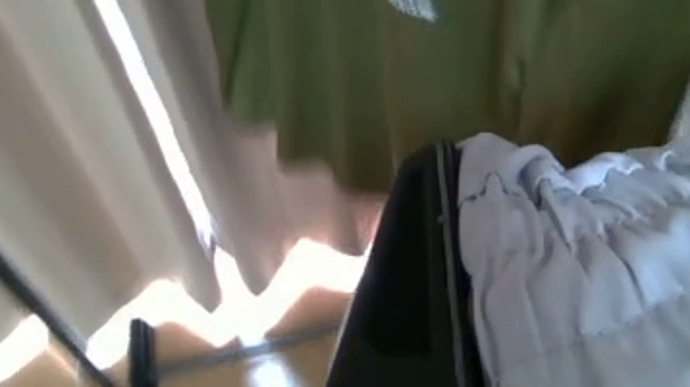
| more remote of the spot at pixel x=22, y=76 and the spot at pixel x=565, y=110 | spot at pixel x=22, y=76 |
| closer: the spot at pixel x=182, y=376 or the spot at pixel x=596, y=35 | spot at pixel x=596, y=35 |
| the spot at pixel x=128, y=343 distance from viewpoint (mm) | 1131 |
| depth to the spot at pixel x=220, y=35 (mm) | 719 |
